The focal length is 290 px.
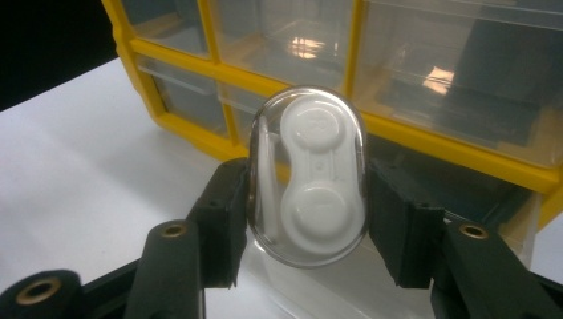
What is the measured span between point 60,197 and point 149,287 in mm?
342

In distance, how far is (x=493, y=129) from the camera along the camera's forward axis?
15.1 centimetres

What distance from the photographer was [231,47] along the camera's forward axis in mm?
230

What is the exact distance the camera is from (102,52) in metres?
0.53

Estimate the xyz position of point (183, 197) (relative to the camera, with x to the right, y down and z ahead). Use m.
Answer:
(-0.102, 0.040, 0.303)

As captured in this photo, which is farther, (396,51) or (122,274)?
(396,51)

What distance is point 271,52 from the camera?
0.21 m

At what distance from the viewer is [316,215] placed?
7.7 cm

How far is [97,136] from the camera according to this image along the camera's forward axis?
0.38m

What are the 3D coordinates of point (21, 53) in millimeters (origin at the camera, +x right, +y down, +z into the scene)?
(-403, -164, 447)

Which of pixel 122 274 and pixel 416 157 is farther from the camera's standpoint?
pixel 416 157

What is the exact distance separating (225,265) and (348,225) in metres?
0.03

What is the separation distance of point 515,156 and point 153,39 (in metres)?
0.31

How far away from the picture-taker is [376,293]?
22.7 cm

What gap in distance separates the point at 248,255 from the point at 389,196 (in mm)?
201

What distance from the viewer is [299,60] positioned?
202mm

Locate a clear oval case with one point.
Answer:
[307, 176]

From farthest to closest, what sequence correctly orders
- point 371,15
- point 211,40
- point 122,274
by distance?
point 211,40
point 371,15
point 122,274
